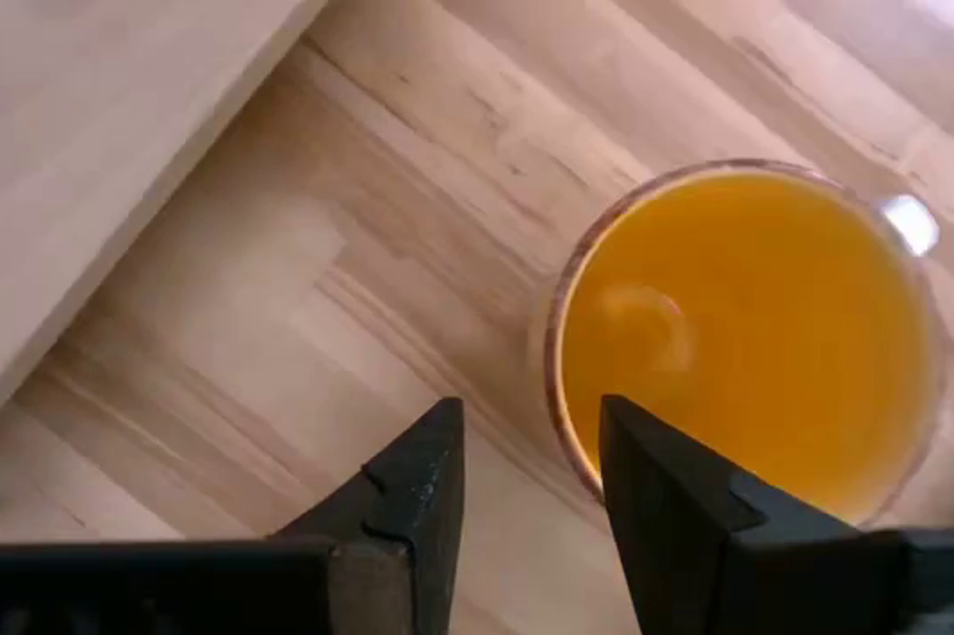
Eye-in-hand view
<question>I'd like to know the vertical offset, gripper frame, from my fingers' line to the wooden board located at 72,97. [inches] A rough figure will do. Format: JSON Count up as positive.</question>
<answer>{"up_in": 2}</answer>
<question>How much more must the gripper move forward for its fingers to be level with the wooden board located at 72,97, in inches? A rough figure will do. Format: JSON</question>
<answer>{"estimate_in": 4}</answer>
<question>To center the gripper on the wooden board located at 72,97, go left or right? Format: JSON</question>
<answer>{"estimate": "left"}</answer>
